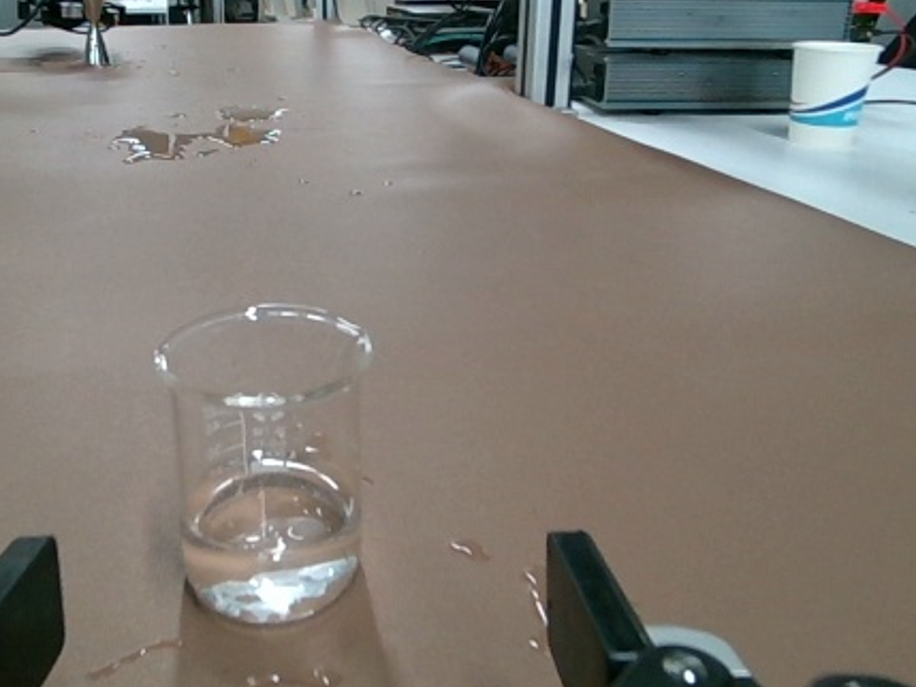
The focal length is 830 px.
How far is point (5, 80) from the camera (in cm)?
102.1
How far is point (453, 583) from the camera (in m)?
0.204
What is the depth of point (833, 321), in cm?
35.1
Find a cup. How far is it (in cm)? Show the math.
Position in the image: (263, 378)
Edges: (180, 465), (359, 465)
Apparent span = 359 − 180 = 179 px
True span ≈ 4.9 cm
Depth = focal length × true span / apparent span = 830 × 4.9 / 179 = 22.7 cm
